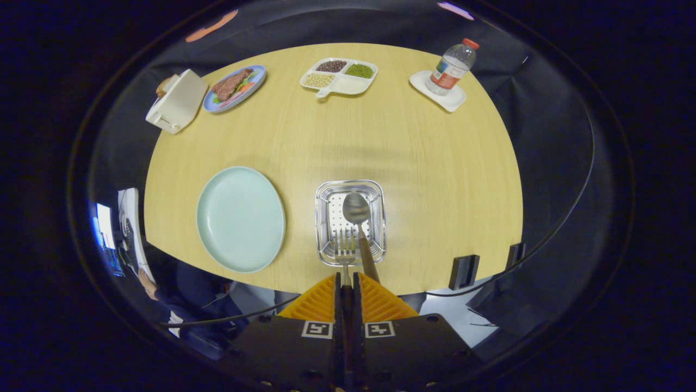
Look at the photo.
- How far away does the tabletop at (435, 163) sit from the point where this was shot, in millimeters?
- 297 mm
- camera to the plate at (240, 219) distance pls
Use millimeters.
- 271 mm
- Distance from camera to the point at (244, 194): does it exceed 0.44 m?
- Nope
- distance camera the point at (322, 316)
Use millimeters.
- 78 mm
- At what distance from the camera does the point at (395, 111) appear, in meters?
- 0.305 m
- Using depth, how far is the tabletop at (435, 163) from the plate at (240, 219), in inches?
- 15.0 in
